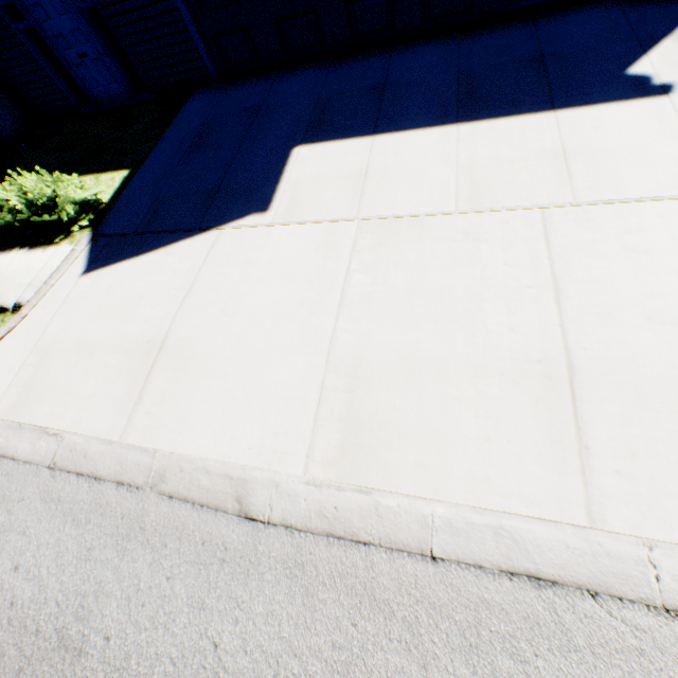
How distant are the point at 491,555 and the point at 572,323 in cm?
206

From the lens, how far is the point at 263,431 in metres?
3.23

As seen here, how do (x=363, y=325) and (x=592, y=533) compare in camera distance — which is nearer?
(x=592, y=533)

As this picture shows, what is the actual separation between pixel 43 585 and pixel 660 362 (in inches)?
219

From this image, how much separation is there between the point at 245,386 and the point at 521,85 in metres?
5.93

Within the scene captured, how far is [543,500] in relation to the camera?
97.0 inches

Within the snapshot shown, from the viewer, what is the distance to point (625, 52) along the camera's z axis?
493 centimetres

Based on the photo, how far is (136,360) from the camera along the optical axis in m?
4.07

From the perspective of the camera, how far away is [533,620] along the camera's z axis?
2170 millimetres

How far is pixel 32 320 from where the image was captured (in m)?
4.96

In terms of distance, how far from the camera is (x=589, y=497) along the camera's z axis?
241 centimetres

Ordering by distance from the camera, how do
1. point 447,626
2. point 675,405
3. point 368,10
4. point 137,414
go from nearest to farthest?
point 447,626, point 675,405, point 137,414, point 368,10

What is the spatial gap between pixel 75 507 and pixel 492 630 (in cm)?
375

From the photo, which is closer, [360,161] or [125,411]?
[125,411]

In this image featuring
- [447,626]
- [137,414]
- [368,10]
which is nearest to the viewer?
[447,626]

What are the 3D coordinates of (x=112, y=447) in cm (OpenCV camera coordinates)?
(-238, 114, 356)

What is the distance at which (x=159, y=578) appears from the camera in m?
2.82

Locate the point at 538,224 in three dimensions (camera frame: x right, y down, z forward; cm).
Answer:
(220, -127, 374)

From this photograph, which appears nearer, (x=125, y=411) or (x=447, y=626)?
(x=447, y=626)

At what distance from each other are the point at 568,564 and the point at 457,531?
0.71 metres

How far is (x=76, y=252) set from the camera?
554 centimetres

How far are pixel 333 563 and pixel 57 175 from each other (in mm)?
7323

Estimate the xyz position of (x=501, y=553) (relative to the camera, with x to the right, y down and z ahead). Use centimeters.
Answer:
(114, 150, 238)
